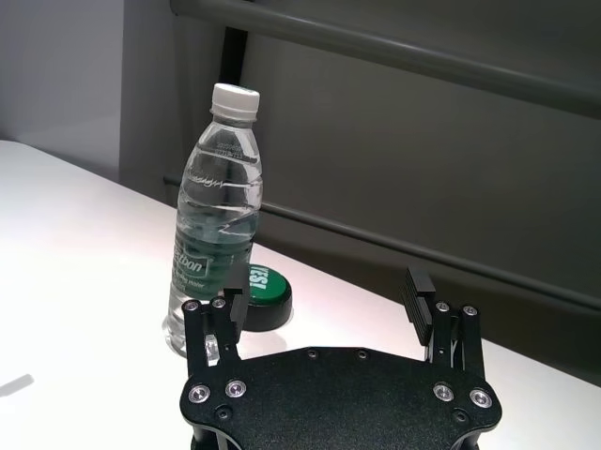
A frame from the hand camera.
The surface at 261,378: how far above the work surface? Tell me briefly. The surface at 261,378 is 0.16 metres above the work surface.
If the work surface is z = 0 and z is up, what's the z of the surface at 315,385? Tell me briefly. Relative to the work surface, the height of the surface at 315,385 is 0.16 metres.
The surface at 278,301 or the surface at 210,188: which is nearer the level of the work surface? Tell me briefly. The one that's lower is the surface at 278,301.
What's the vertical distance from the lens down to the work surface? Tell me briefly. The camera is 0.24 metres above the work surface.
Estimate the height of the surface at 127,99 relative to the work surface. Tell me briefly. Measured up from the work surface, the surface at 127,99 is at 0.13 metres.
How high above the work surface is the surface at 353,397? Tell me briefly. Measured up from the work surface, the surface at 353,397 is at 0.17 metres.
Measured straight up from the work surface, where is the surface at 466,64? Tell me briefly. Measured up from the work surface, the surface at 466,64 is at 0.30 metres.
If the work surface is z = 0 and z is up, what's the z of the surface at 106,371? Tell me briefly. Relative to the work surface, the height of the surface at 106,371 is 0.00 metres.
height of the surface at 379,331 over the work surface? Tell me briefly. The surface at 379,331 is 0.00 metres above the work surface.
